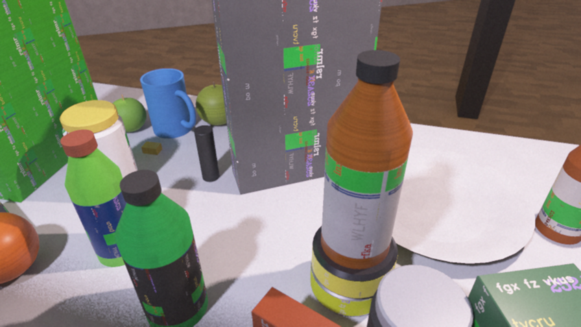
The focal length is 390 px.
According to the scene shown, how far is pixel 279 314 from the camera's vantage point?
324mm

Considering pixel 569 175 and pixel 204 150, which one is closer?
pixel 569 175

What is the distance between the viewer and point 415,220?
0.510 meters

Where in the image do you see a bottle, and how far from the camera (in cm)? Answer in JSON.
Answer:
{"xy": [94, 193], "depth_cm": 39.5}

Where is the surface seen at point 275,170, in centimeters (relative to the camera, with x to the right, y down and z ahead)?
(-2.1, 1.0, 55.3)

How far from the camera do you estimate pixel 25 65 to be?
527 millimetres

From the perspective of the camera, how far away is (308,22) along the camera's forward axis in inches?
17.49

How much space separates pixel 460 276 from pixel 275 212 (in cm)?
23.7

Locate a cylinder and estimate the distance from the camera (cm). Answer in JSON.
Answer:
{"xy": [207, 153], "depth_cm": 55.2}

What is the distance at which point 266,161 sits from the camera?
0.540 m

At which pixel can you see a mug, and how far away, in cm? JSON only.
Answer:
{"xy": [168, 103], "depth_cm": 64.1}

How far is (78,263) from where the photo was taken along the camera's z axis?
1.525 feet

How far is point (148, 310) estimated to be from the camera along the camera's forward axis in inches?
14.70

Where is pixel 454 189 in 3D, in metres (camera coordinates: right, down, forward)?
(0.232, 0.036, 0.560)

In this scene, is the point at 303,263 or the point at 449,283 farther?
the point at 303,263

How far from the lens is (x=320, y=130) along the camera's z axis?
538 millimetres

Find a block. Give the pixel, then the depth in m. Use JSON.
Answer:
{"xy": [152, 148], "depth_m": 0.634}

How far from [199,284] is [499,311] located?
260 mm

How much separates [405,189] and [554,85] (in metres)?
2.296

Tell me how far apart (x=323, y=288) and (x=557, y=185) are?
30.5cm

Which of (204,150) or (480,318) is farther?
(204,150)
